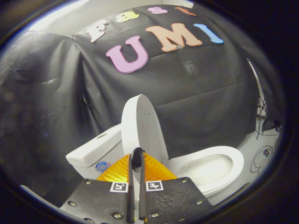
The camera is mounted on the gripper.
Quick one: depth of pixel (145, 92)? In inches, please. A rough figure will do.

Approx. 28 inches.

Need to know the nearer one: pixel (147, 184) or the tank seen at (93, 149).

Pixel (147, 184).

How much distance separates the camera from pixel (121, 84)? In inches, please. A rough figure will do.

Approx. 29 inches.

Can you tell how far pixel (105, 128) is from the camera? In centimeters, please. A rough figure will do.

Approx. 66 centimeters.

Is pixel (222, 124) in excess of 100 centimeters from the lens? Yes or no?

No.

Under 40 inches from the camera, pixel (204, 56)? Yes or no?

Yes.

